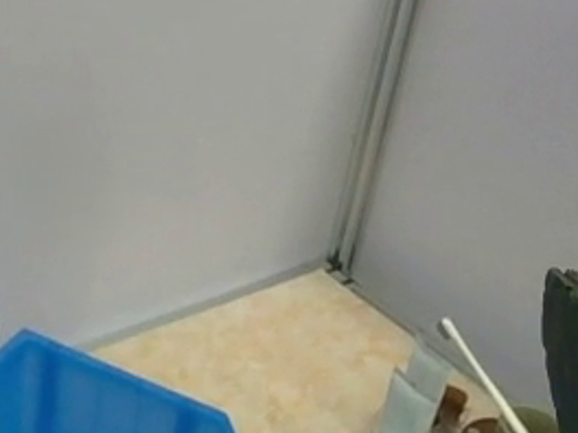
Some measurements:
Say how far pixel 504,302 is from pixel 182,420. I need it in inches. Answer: 18.6 inches
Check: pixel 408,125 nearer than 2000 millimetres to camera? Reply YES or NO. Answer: YES
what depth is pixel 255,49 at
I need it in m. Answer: 1.011 metres
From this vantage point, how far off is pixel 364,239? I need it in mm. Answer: 1272 millimetres
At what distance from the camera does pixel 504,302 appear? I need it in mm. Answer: 1128 millimetres
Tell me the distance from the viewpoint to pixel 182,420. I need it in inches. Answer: 31.9 inches
